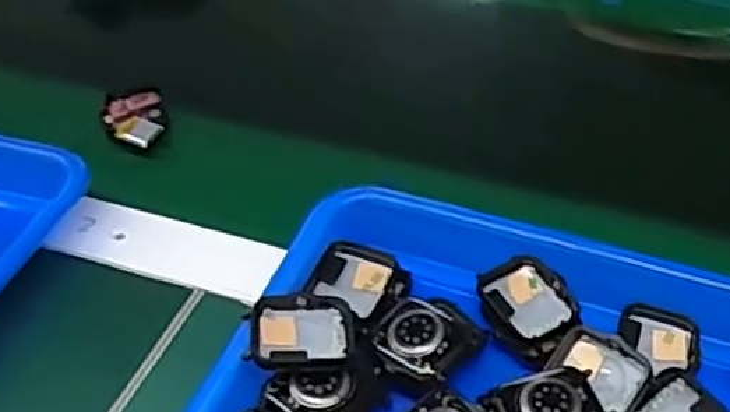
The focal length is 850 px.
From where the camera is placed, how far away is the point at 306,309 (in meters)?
0.379

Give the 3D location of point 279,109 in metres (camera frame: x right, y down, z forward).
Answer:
(-0.178, -0.210, 1.882)

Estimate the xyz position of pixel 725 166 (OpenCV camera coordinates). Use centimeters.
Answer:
(51.6, -5.6, 116.5)

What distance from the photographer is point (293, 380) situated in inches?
14.09

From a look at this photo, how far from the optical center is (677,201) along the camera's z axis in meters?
1.160

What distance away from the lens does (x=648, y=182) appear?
3.734ft

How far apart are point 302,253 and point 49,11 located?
135.9cm

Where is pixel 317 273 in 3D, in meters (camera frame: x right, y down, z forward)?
(-0.021, 0.031, 0.402)

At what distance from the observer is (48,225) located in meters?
0.456

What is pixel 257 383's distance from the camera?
0.357 metres

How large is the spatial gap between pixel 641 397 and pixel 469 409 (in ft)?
0.243

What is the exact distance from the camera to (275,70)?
6.042 ft

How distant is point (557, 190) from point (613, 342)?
33.67 inches

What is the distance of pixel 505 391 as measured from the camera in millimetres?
349

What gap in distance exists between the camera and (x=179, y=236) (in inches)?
20.39

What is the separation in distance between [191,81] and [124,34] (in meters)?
0.163
